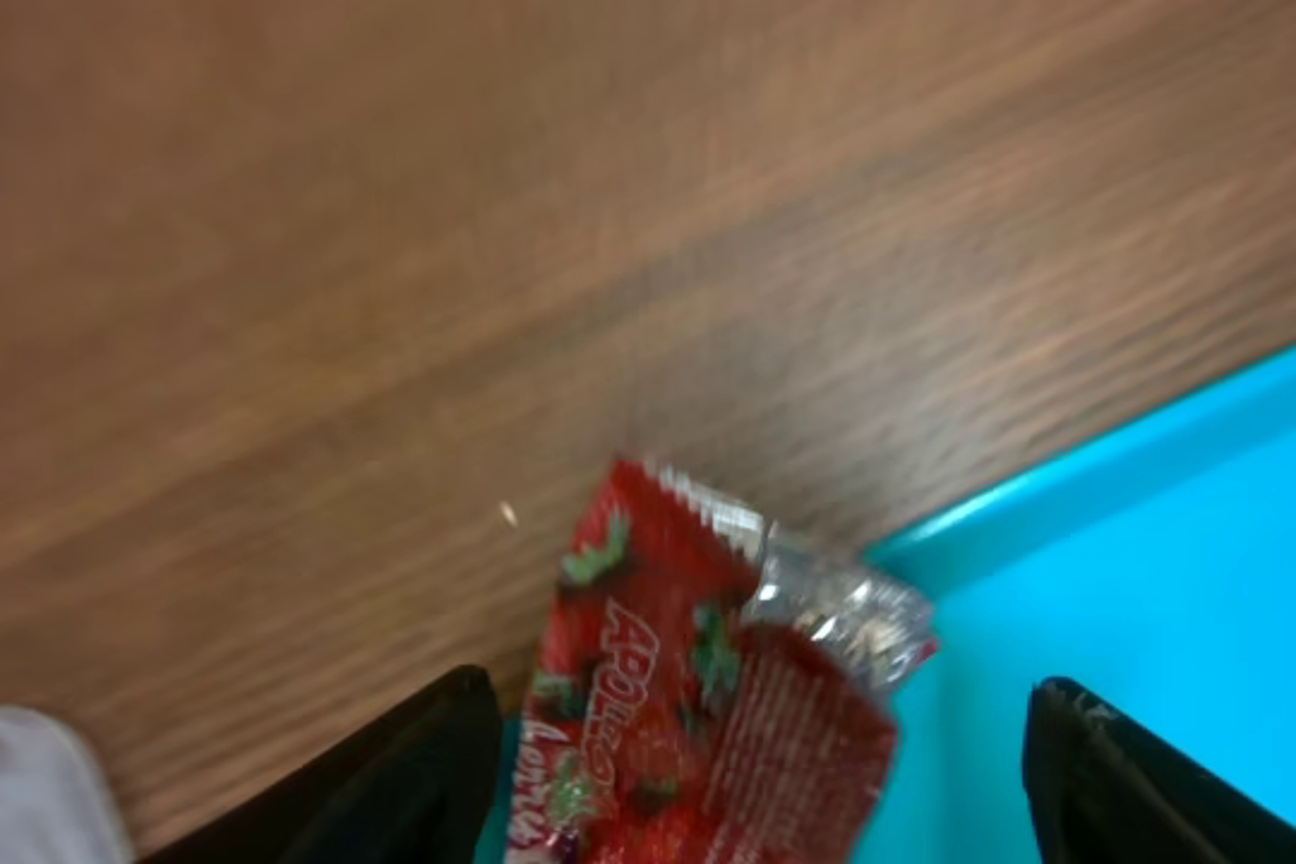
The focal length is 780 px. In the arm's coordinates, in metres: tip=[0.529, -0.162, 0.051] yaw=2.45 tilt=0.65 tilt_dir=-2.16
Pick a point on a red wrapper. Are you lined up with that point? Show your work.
Red wrapper: at (706, 747)
Going straight down, the gripper lands at: (768, 690)
Gap right in the image ≈ -0.009 m
Gap up in the image ≈ -0.009 m
Image right, in the arm's axes = (cos(yaw), sin(yaw)) = (cos(2.45), sin(2.45)) = (-0.770, 0.638)
Image up, in the arm's axes = (-sin(yaw), cos(yaw)) = (-0.638, -0.770)
Move = gap right × image right + gap up × image up = -0.009 × (-0.770, 0.638) + (-0.009) × (-0.638, -0.770) = (0.013, 0.001) m
Target = tip + move = (0.529, -0.162) + (0.013, 0.001) = (0.542, -0.161) m
Length of the move = √(0.013² + 0.001²) = 0.013 m
Lined up (within 0.02 m)? 0.013 < 0.02, so yes
